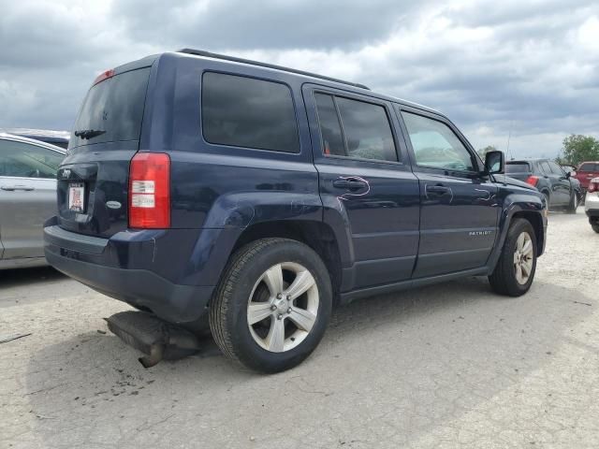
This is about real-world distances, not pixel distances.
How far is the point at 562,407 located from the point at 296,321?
154 centimetres

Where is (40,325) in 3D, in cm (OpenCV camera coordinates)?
(-206, 80, 399)

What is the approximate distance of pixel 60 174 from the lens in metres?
3.41

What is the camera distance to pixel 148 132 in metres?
2.67

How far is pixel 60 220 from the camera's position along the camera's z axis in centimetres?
336

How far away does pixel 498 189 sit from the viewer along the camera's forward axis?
4766mm

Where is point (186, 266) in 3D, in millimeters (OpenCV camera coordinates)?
(-601, 222, 2662)

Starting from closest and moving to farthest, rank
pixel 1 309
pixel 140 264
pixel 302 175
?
pixel 140 264, pixel 302 175, pixel 1 309

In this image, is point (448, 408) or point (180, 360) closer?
point (448, 408)

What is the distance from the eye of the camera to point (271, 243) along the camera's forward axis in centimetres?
299

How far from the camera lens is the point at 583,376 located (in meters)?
3.08

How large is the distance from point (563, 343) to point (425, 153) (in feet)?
5.85

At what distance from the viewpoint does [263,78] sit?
10.3ft

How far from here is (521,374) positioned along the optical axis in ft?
10.1

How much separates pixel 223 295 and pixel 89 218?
91 centimetres

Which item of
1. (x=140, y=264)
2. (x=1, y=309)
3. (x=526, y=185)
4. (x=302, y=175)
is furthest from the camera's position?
(x=526, y=185)

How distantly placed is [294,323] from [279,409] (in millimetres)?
606

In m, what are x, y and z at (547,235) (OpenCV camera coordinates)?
(5.01, 0.22, 10.07)

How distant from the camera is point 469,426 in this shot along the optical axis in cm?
248

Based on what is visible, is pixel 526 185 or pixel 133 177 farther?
pixel 526 185

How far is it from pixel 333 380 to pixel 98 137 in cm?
206

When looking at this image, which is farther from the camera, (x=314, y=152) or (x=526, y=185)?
(x=526, y=185)

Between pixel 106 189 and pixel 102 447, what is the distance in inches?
52.2
